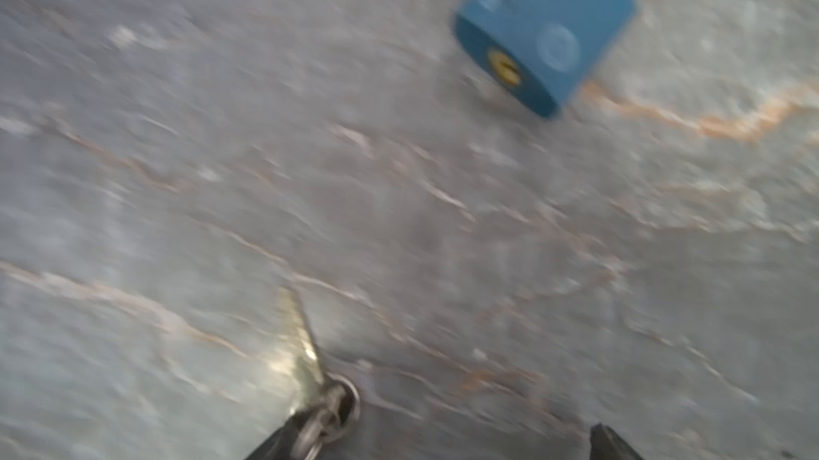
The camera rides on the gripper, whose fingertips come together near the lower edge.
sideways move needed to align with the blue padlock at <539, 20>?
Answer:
right 2.6 centimetres
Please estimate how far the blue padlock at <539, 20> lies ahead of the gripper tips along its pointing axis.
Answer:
approximately 4.1 centimetres
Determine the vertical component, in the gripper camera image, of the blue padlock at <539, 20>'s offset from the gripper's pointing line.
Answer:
up 9.9 centimetres
